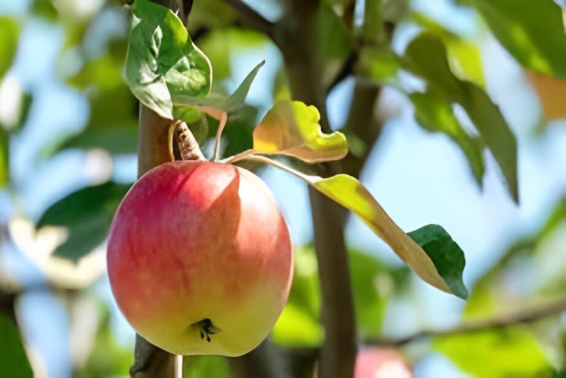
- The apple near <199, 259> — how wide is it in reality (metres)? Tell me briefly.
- The width of the apple near <199, 259> is 0.067 metres.
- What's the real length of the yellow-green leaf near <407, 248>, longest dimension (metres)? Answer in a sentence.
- Measured along its longest side, the yellow-green leaf near <407, 248> is about 0.066 metres.
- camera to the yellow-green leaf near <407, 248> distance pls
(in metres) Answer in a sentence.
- By my estimate, the yellow-green leaf near <407, 248> is 0.423 metres from the camera.
